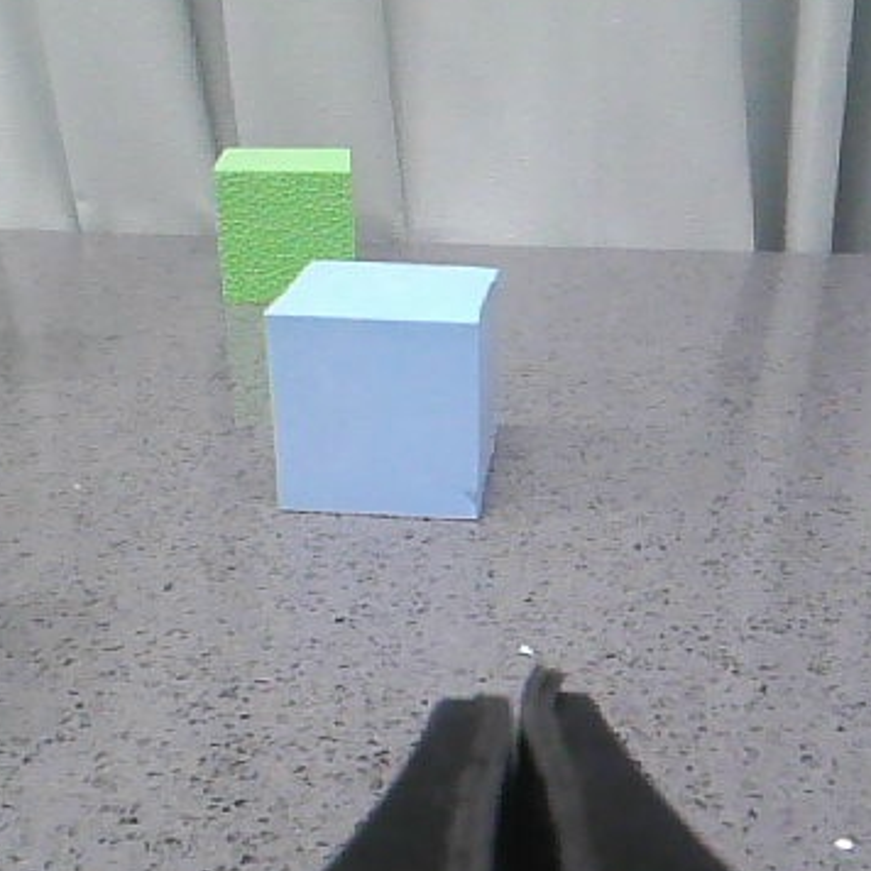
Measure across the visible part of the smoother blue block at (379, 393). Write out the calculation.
True size ~ 7.8 cm
Edges: (378, 511), (382, 264)
Size in pixels = sqrt((382 - 378)**2 + (511 - 264)**2) = 247 px
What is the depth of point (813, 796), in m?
0.241
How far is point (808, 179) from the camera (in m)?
0.666
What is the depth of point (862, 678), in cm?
28.0
